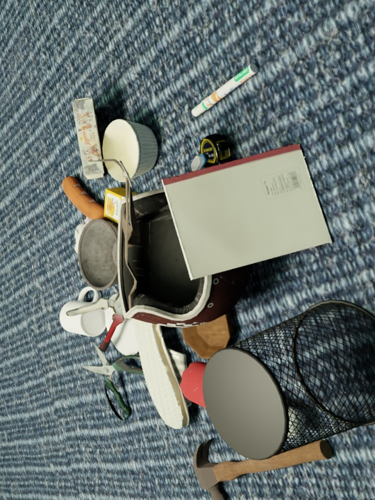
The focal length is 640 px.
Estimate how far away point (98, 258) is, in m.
1.27
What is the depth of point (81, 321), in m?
1.41
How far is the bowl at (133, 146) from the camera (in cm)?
120.0
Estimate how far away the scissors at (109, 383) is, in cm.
137.4
